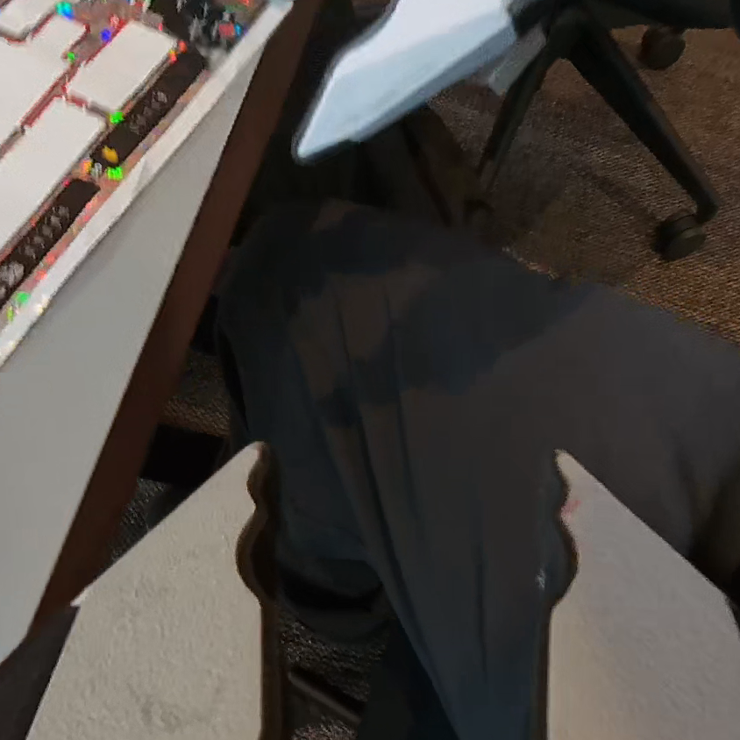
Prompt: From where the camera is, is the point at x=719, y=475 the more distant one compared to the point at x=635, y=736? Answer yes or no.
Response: Yes

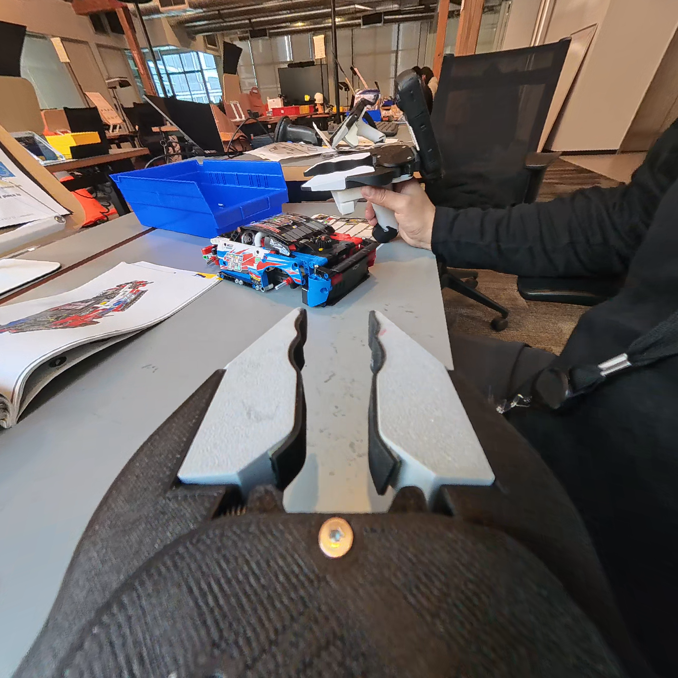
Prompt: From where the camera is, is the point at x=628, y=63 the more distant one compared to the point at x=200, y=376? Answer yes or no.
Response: Yes

